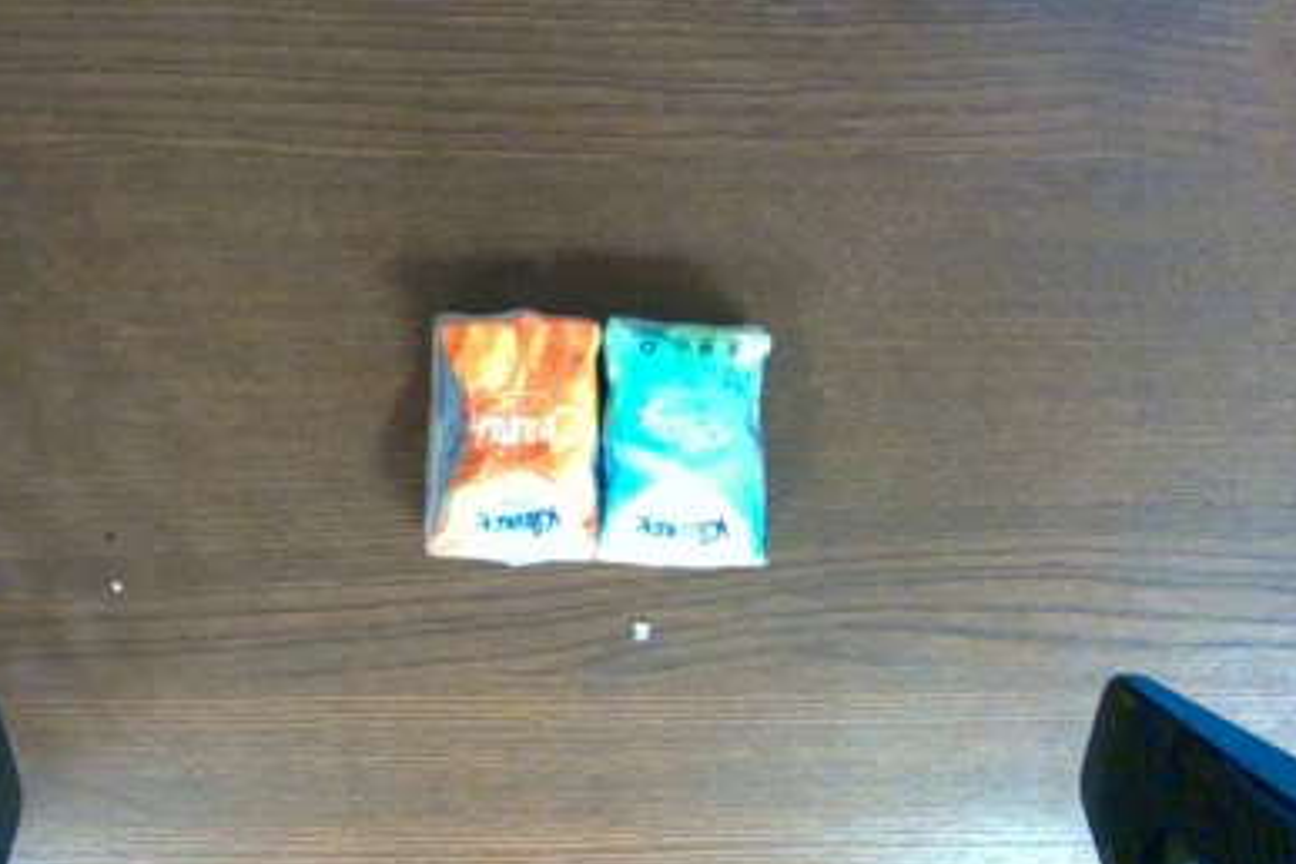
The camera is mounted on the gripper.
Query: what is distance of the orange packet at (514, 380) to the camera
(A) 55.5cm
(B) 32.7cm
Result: B
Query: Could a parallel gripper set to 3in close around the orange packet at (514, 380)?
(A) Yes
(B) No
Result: A
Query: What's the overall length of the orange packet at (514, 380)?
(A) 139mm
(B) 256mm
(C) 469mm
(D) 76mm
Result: D
